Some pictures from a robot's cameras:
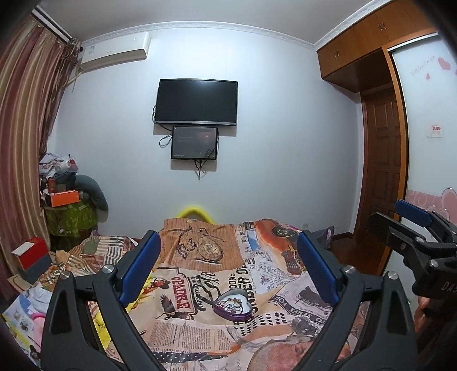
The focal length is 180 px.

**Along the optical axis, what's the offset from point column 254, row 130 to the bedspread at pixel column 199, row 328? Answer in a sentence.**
Depth difference is -1.31 m.

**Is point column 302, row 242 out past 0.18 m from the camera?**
no

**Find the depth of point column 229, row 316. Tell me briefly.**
About 0.34 m.

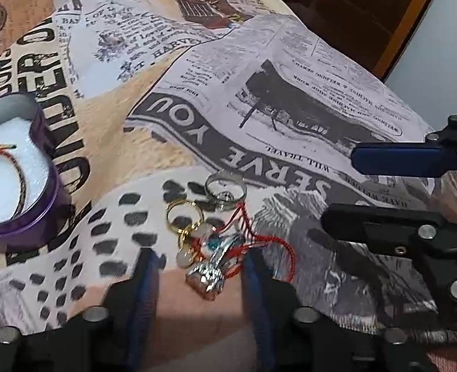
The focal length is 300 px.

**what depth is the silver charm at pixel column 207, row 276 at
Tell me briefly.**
0.12 m from the camera.

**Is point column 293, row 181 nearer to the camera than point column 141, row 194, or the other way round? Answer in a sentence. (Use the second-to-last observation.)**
The closer one is point column 141, row 194.

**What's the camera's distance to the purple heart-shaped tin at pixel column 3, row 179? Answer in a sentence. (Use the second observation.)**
Its depth is about 0.14 m.

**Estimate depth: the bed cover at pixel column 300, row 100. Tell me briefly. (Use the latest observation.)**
Maybe 0.25 m.

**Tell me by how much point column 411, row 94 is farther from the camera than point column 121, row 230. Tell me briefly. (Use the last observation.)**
0.92 m behind.

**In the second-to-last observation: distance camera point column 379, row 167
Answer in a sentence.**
It's 1.52 m away.

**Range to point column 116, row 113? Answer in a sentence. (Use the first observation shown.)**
I'd say 1.36 m.

